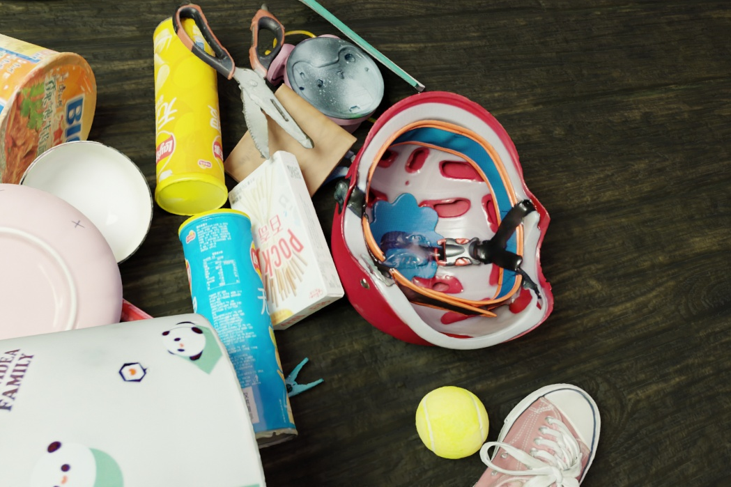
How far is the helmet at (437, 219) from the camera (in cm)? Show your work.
Opposite edges: (437, 90), (437, 347)
Actual size ≈ 25.3 cm
Size in the image = 347 − 90 = 257 px
Focal length ≈ 640 px
Depth = focal length × actual size ÷ size in the image = 640 × 25.3 ÷ 257 = 63.0 cm
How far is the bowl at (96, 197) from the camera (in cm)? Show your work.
Opposite edges: (40, 154), (144, 239)
Actual size ≈ 12.3 cm
Size in the image = √((144 − 40)² + (239 − 154)²) = 134 px
Depth = focal length × actual size ÷ size in the image = 640 × 12.3 ÷ 134 = 58.7 cm
